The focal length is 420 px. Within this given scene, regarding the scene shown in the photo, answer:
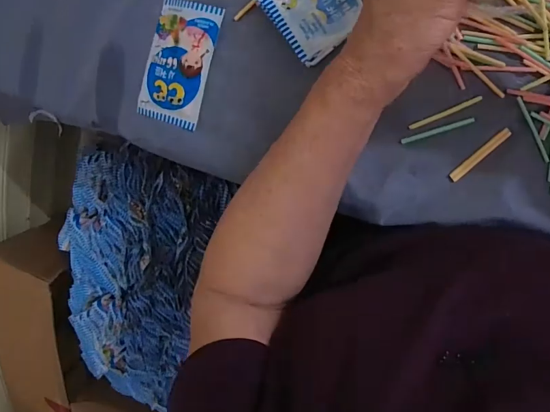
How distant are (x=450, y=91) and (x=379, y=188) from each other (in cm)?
9.7

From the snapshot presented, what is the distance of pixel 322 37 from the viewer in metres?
0.30

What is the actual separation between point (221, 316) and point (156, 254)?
0.34m

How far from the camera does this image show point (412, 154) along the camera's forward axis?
0.32 metres

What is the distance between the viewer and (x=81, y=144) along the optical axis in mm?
699

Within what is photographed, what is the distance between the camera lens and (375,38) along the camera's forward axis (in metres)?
0.20

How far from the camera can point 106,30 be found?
35.7 centimetres

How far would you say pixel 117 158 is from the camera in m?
0.59

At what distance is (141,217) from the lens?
0.60 meters

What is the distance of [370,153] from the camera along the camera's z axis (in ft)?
1.08

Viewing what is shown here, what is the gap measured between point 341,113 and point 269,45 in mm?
128

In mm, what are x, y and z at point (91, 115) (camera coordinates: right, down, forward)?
(-188, -80, 383)

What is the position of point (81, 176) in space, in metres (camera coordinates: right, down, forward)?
(-0.310, -0.036, 0.610)

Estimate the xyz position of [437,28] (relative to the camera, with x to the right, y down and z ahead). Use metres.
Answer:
(0.081, -0.093, 0.193)

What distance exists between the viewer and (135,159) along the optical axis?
1.948ft
